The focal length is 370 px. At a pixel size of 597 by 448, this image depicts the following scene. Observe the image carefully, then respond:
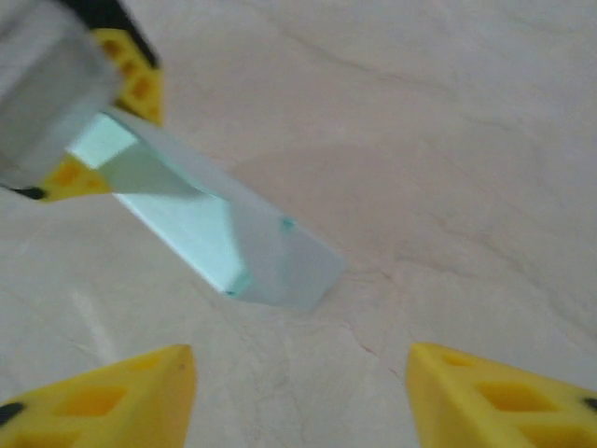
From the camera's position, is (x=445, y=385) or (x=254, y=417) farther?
(x=254, y=417)

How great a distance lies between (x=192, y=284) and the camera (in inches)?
10.77

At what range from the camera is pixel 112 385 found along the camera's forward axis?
7.2cm

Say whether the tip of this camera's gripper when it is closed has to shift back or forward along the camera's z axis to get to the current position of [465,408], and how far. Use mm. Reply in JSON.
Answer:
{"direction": "back", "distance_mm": 30}

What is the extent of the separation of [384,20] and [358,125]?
132 mm

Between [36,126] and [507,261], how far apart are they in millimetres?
296

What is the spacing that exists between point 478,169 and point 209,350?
256 mm

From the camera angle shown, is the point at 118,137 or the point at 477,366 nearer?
the point at 477,366

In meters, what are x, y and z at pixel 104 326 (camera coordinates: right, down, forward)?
(-0.138, 0.073, 0.264)

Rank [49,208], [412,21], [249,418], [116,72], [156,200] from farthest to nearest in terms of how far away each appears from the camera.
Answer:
[412,21]
[49,208]
[249,418]
[156,200]
[116,72]

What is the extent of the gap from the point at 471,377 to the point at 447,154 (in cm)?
27.1

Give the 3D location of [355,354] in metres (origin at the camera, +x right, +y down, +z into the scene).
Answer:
(0.043, 0.089, 0.253)

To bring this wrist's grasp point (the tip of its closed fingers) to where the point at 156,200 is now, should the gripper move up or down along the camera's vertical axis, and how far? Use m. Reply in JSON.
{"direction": "up", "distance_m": 0.047}

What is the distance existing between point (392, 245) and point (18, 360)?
0.929 ft

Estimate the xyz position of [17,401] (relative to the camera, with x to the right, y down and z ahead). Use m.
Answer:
(-0.050, 0.032, 0.066)

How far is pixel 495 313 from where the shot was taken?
26.1 cm

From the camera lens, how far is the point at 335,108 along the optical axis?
32.8 centimetres

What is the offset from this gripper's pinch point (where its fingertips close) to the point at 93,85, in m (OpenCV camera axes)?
(-0.053, -0.071, 0.000)

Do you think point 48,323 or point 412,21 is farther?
point 412,21

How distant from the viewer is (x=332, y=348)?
0.255 metres

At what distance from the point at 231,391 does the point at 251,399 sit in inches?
0.57

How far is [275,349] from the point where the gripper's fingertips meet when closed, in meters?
0.171

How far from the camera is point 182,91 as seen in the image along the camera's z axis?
0.339 m

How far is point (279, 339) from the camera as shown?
0.258m

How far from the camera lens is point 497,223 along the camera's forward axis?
286mm

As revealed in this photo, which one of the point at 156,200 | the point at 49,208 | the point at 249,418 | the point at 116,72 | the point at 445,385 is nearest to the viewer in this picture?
the point at 445,385

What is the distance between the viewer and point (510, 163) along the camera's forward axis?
11.98 inches
